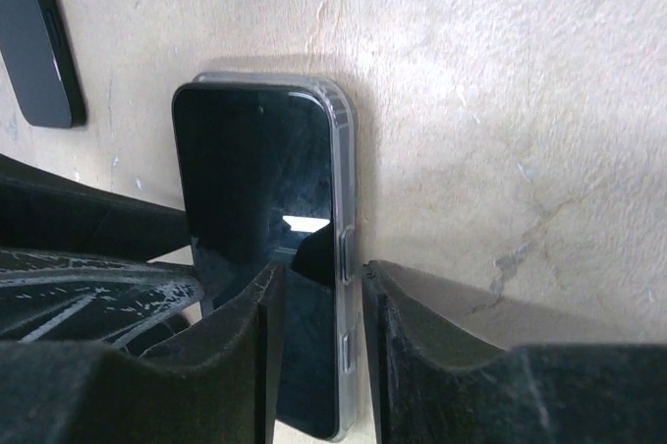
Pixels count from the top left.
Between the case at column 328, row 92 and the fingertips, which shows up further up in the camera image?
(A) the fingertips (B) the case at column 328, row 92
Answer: (B) the case at column 328, row 92
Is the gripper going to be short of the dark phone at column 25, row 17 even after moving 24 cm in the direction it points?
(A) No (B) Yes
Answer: (A) No
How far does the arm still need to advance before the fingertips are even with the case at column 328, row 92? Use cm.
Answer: 2.8 cm
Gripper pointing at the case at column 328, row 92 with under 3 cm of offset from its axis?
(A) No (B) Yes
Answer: (A) No
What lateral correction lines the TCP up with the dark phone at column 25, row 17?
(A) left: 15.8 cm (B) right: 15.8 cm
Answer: (A) left: 15.8 cm
